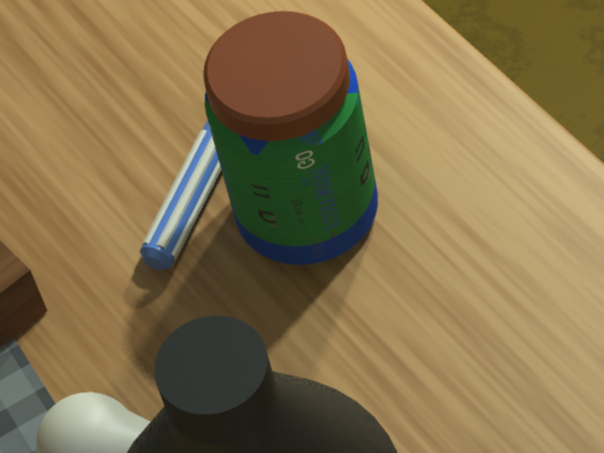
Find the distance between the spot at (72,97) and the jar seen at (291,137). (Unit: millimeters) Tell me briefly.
~184 millimetres
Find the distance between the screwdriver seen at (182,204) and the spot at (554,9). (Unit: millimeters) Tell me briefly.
~950 millimetres
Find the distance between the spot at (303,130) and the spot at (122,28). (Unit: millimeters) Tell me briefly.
~200 millimetres
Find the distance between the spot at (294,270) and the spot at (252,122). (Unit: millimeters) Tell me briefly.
~104 millimetres
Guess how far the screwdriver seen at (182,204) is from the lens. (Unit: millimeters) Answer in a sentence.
That's 972 millimetres.
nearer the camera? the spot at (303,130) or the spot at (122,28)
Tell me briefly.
the spot at (303,130)
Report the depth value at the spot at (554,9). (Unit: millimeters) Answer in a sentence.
It's about 1867 millimetres away.
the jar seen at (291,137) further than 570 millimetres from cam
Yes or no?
Yes
